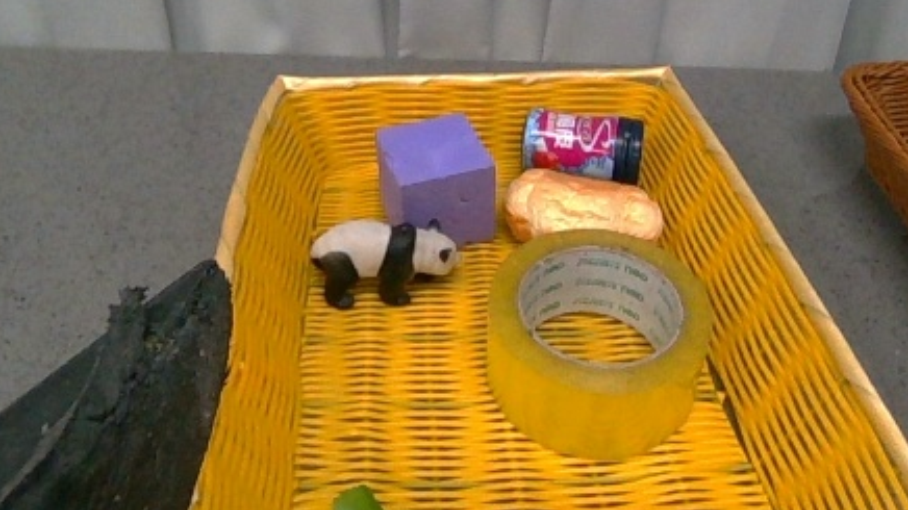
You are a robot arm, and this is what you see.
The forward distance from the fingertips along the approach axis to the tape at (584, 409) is 182 mm.
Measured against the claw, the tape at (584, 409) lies right.
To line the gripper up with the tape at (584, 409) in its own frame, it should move 31 mm to the right and 223 mm down.
